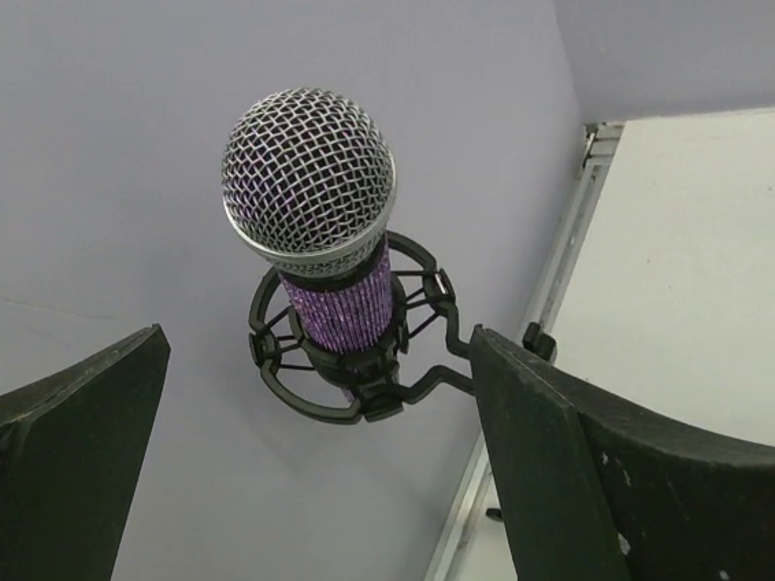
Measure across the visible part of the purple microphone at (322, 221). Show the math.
Actual size ~ 4.4 cm
Endpoints: (230, 221), (386, 221)
Size in pixels = 386 - 230 = 156 px
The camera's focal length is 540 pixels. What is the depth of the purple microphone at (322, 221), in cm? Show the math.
Distance from the camera = focal length * actual size / size in pixels = 540 * 4.4 / 156 = 15.2 cm
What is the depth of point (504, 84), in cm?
52.4
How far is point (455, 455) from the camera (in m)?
0.525
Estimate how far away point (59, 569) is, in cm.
9.3
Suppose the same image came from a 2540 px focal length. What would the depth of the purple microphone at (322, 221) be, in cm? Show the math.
Distance from the camera = focal length * actual size / size in pixels = 2540 * 4.4 / 156 = 71.6 cm
